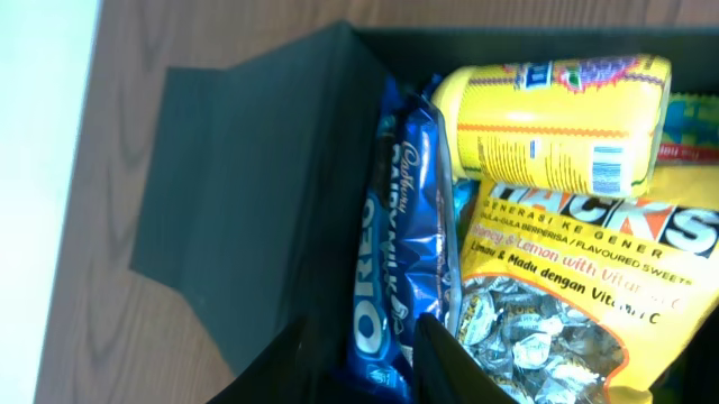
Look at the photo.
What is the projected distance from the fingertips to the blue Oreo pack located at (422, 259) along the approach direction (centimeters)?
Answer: I'd say 7.4 cm.
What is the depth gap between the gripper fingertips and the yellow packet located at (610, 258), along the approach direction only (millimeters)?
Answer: Approx. 49 mm.
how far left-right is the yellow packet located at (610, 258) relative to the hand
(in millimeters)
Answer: 99 mm right or so.
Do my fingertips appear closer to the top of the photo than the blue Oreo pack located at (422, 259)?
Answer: No.
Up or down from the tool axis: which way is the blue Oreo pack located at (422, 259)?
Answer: Shift down.
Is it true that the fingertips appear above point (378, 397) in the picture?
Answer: Yes.
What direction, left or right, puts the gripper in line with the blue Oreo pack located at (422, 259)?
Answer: From what I can see, right.
